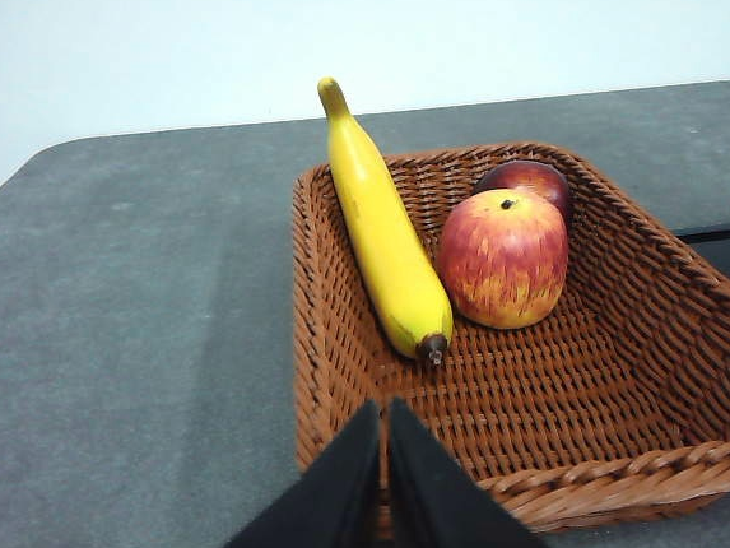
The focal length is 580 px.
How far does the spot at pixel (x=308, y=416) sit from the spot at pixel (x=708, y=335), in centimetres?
About 17.9 cm.
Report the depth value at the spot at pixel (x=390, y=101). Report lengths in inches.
It's about 27.5 in away.
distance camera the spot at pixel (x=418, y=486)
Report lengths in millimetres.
About 85 mm.
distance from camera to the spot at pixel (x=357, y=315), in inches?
Maybe 12.4 in.
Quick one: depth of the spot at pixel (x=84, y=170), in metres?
About 0.602 m from the camera.
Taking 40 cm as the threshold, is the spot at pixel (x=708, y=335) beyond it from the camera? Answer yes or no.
No.
